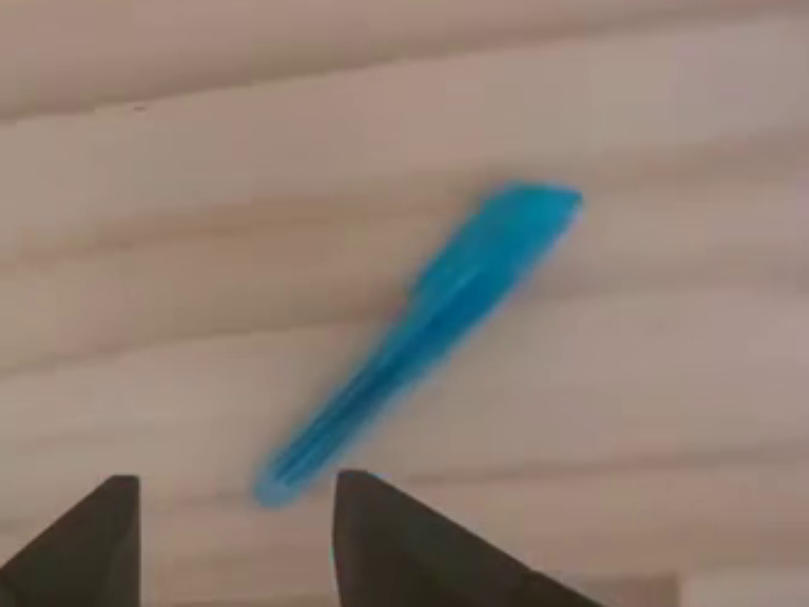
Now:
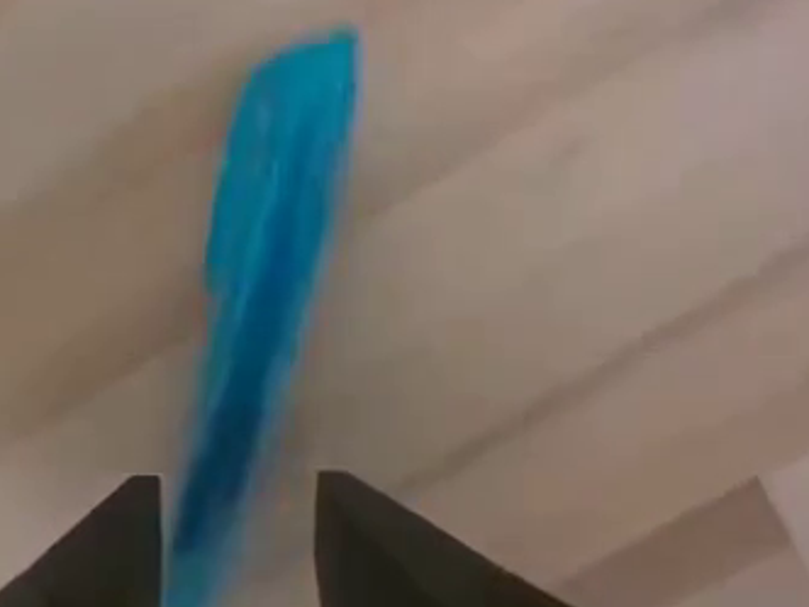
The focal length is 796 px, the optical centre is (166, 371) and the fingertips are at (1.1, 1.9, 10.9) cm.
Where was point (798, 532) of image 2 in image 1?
out of view
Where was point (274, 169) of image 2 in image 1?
[489, 249]
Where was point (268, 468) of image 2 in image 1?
[391, 418]
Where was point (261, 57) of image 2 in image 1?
[513, 180]
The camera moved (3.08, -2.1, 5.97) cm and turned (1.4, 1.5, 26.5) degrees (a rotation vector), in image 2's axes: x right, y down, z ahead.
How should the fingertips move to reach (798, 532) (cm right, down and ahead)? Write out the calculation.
In image 1: out of view, so can't triangulate
Depth ≈ 12.0 cm
Right of the camera ≈ 9.7 cm
Down from the camera ≈ 2.5 cm
Offset = (right, down, depth) - fingertips = (9.7, 2.5, 12.0) - (1.1, 1.9, 10.9) = (8.6, 0.6, 1.1) cm
Between the fingers? no
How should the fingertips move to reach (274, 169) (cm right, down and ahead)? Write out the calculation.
In image 1: (489, 249)
Lens distortion: small
Without the rotation = (489, 249) rotated by (-1.4, -1.5, -26.5) degrees = (382, 145)
Shift in x = 382 - 274 = 108 px
Pixels from centre = 382 - 166 = 216 px
Depth = (focal length × move right - pixels from centre × move ahead) / shift = (796 × 3.08 - 216 × 5.97) / 108 = (2451.68 - 1289.52) / 108 = 1162.16 / 108 = 10.8 cm
Right of the camera = (x - centre x) × depth / focal length = (274 - 166) × 10.8 / 796 = 1.5 cm
Down from the camera = (y - centre y) × depth / focal length = (169 - 371) × 10.8 / 796 = -2.7 cm
Offset = (right, down, depth) - fingertips = (1.5, -2.7, 10.8) - (1.1, 1.9, 10.9) = (0.4, -4.6, -0.1) cm
Between the fingers? no
